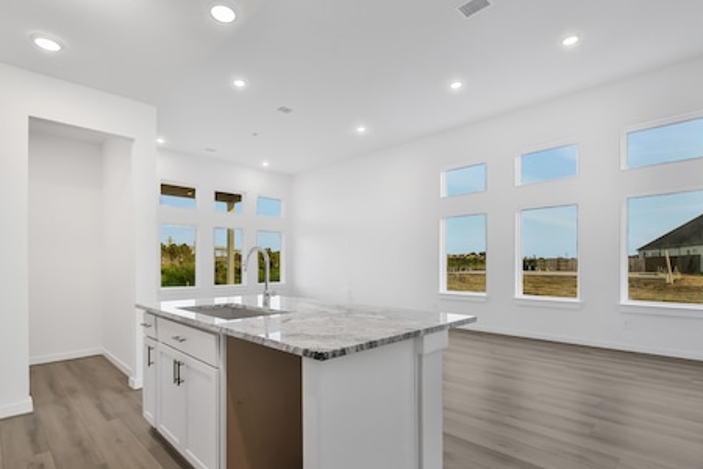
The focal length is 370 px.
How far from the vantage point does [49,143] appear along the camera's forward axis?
4.31 meters

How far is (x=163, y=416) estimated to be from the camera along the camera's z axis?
7.29ft

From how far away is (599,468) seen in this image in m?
2.04

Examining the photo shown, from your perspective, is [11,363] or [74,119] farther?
[74,119]

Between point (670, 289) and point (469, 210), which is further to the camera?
point (469, 210)

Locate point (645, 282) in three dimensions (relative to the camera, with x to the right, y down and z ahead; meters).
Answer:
(3.62, 0.61, 4.69)

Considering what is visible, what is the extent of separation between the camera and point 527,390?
129 inches

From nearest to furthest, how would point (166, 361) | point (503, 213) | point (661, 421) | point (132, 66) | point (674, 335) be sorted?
point (166, 361)
point (661, 421)
point (132, 66)
point (674, 335)
point (503, 213)

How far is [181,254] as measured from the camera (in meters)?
7.48

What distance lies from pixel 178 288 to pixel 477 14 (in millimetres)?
6725

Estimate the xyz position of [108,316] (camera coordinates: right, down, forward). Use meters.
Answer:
(-2.99, 1.02, 4.35)

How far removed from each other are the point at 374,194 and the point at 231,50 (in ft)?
13.9

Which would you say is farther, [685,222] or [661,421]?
[685,222]

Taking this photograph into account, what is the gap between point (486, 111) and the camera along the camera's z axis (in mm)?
5781

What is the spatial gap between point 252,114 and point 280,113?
44 centimetres

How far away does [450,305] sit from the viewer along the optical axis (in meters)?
6.39

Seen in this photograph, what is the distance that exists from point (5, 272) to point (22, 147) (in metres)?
1.04

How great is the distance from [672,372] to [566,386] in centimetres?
136

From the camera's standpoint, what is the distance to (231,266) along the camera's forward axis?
829 centimetres

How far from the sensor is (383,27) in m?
3.69

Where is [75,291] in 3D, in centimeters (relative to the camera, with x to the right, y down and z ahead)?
(-345, 73, 444)

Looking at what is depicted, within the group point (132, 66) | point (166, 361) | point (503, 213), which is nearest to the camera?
point (166, 361)

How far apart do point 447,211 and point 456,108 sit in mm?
1709
